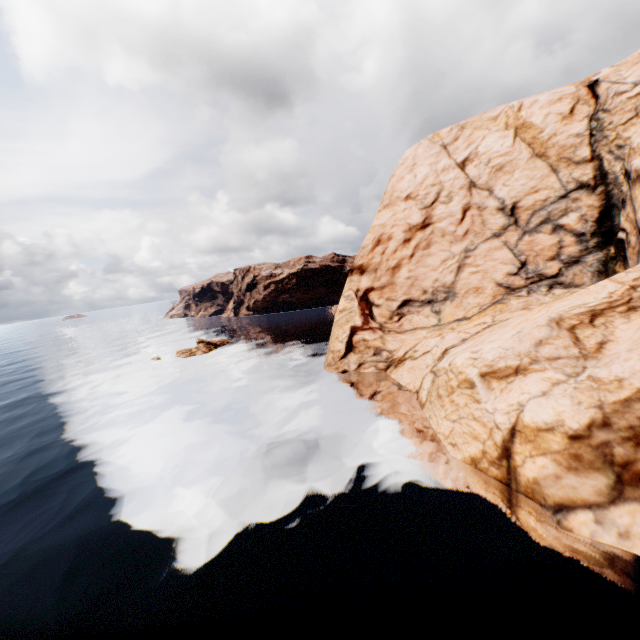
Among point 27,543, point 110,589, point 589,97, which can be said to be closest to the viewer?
point 110,589

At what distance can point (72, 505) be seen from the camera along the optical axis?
59.7ft

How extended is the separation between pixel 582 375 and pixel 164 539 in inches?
817

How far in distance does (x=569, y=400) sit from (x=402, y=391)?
46.4ft

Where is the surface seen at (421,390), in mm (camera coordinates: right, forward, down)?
(7945, 25047, 5518)

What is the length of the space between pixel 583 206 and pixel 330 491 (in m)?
33.8

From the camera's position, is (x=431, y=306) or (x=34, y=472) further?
(x=431, y=306)

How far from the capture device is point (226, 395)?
32.4 meters

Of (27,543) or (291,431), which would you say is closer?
(27,543)

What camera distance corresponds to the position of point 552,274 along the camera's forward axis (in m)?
31.0

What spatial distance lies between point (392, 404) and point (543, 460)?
12.0 metres

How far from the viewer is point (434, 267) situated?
128ft

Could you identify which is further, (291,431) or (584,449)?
(291,431)

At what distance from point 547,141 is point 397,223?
17.2 meters

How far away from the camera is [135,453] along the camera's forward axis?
76.0 feet

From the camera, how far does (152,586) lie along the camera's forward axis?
12445 millimetres

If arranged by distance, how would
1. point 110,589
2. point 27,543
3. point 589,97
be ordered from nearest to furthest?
point 110,589
point 27,543
point 589,97

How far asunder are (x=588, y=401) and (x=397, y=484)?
30.4 ft

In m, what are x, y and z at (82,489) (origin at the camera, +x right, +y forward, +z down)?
(-14.57, 19.62, 10.40)

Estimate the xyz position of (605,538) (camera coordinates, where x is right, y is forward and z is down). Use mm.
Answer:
(10420, 11680, 7975)

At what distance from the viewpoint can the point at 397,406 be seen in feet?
80.9

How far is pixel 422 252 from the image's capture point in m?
40.3

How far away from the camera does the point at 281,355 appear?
45219 millimetres
